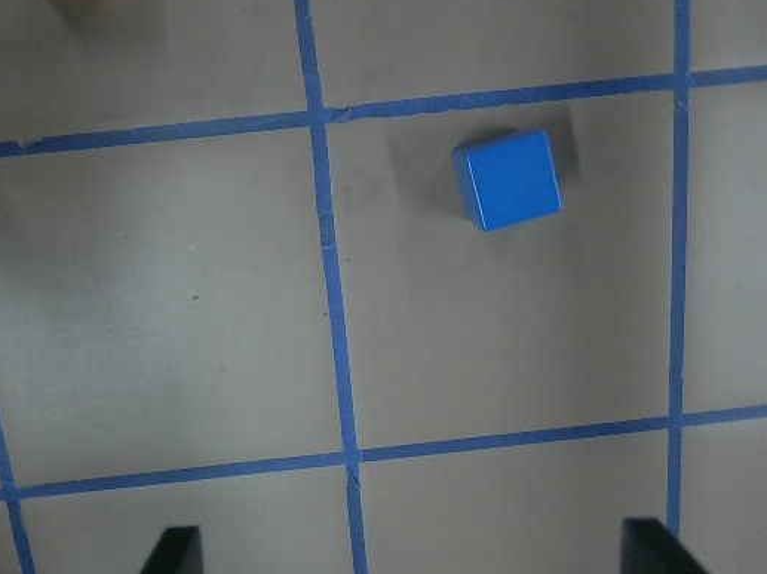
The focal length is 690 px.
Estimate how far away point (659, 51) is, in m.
0.44
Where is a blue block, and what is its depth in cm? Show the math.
Pixel: (506, 174)
Endpoints: (497, 137), (519, 221)
Span in the image = sqrt((519 - 497)^2 + (221 - 137)^2) = 87 px
True span ≈ 5.1 cm
Distance = focal length * true span / span in the image = 690 * 5.1 / 87 = 40.4 cm
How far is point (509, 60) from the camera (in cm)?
43.8
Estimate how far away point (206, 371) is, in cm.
47.8
